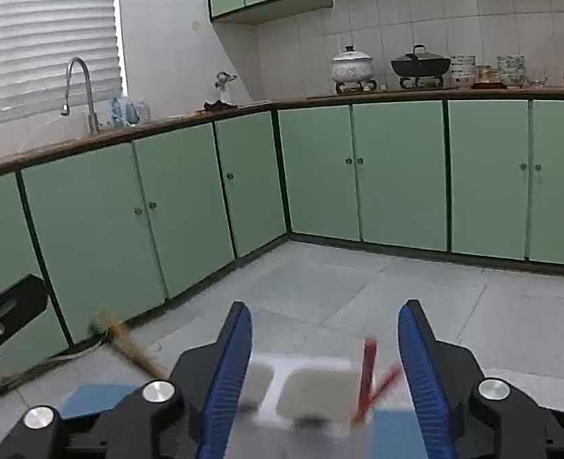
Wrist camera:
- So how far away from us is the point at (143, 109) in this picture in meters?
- Its depth is about 2.1 meters.
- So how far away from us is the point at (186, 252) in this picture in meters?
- Its depth is about 1.8 meters.
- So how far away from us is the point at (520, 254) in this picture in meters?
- Its depth is about 1.6 meters.
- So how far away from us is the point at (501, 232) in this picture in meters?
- Its depth is about 1.6 meters.
